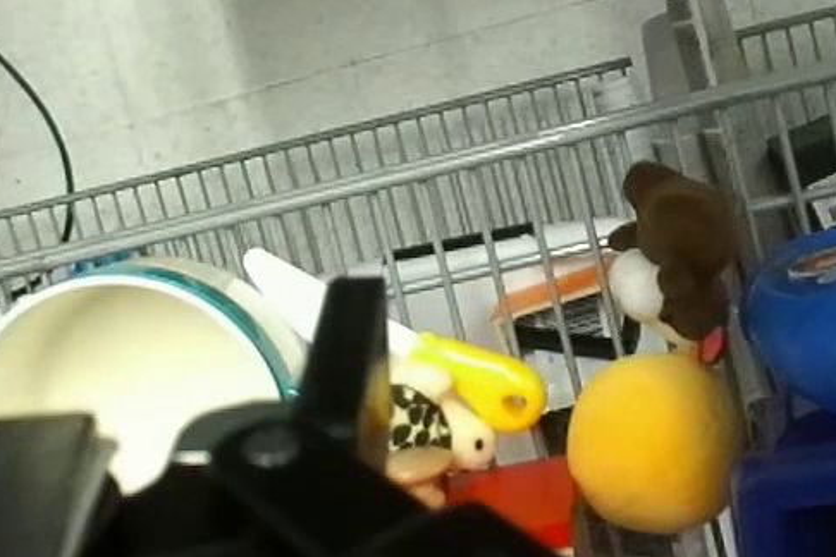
| est. length of the brown plush toy at [676, 243] (meters) | 0.059 |
| the brown plush toy at [676, 243] depth value (meters) | 0.452 |
| the brown plush toy at [676, 243] breadth (meters) | 0.041 |
